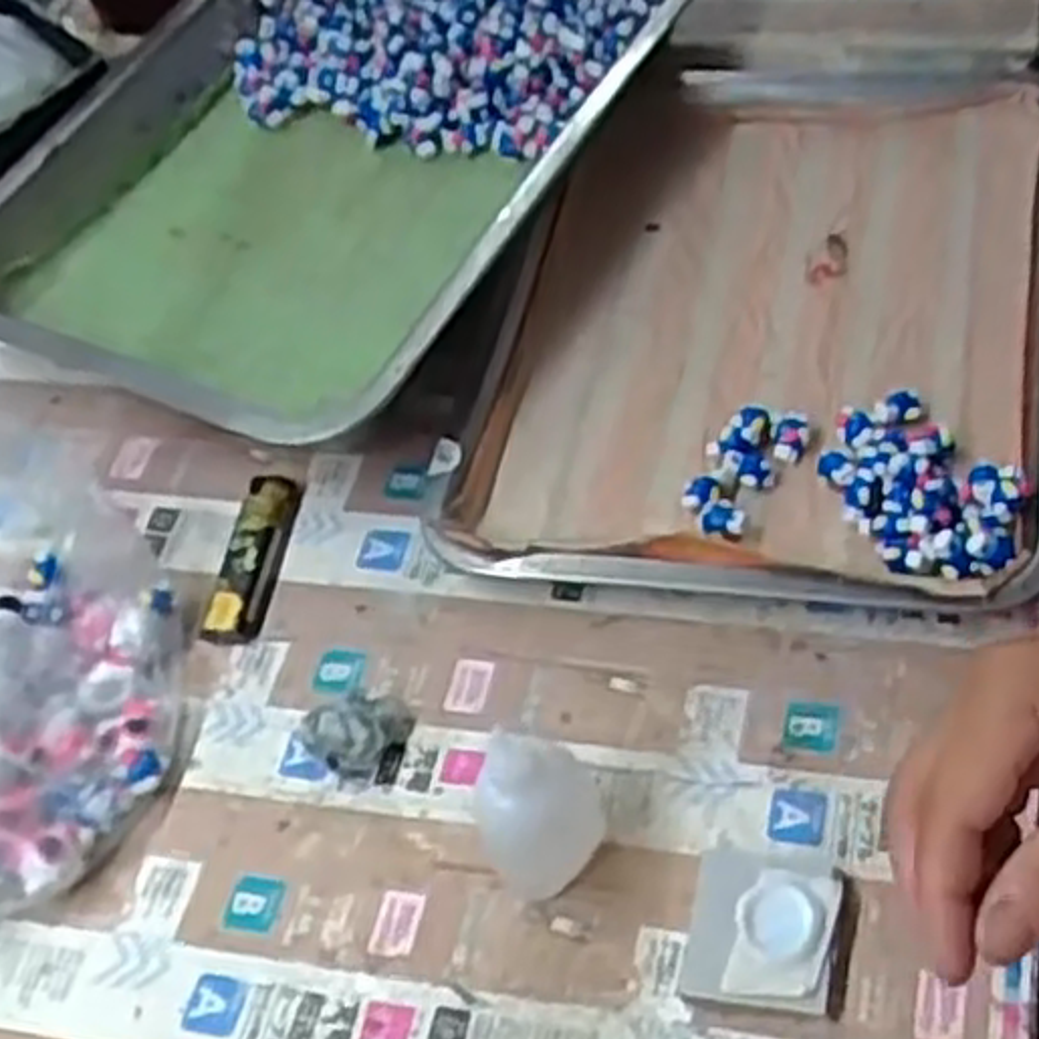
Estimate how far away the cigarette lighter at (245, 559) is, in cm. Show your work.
Edge pixels: (281, 475), (225, 644)
Actual span ≈ 7.8 cm
Apparent span = √((281 − 225)² + (644 − 475)²) = 178 px
Focal length ≈ 1340 px
Depth = focal length × actual span / apparent span = 1340 × 7.8 / 178 = 58.7 cm
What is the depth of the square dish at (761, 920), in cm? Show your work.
Edge pixels: (775, 854), (753, 1008)
Actual span ≈ 5.3 cm
Apparent span = √((775 − 753)² + (1008 − 854)²) = 156 px
Depth = focal length × actual span / apparent span = 1340 × 5.3 / 156 = 45.5 cm
